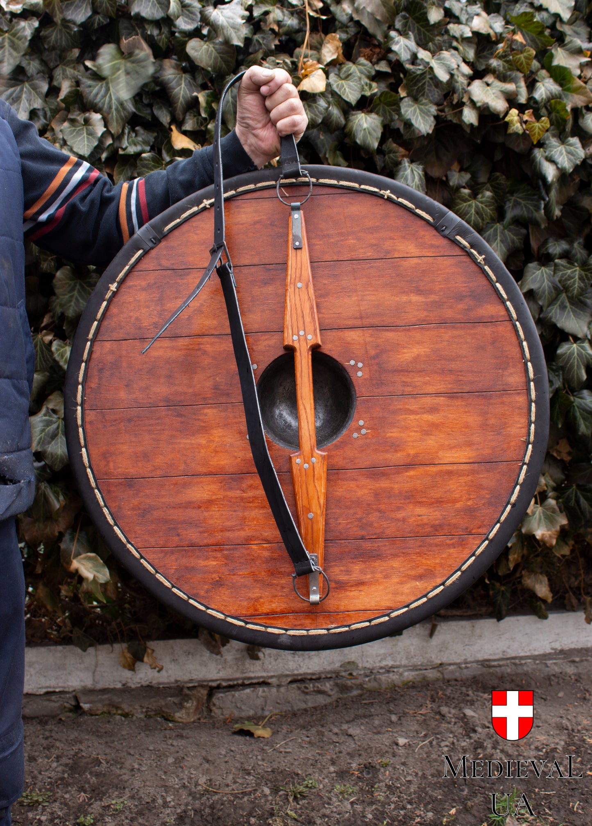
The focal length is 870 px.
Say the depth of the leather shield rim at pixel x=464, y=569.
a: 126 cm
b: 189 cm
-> a
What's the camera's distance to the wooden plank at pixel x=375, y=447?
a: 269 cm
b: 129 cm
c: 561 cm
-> b
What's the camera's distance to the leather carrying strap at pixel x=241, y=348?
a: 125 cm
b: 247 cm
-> a
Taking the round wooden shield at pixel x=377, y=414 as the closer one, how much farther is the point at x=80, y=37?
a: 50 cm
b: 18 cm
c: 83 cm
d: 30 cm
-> d
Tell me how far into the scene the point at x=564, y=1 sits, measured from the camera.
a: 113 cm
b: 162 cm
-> b
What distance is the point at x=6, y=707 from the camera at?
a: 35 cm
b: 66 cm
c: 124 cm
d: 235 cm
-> c
